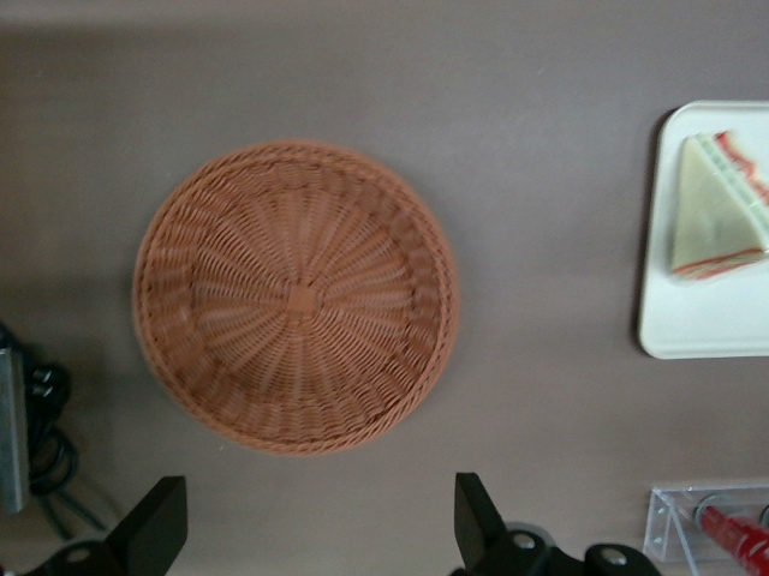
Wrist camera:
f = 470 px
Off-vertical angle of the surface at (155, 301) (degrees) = 32
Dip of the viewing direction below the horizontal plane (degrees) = 79
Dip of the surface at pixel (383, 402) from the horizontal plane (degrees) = 60
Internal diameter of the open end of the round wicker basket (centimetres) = 27.4
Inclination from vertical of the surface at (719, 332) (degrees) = 88
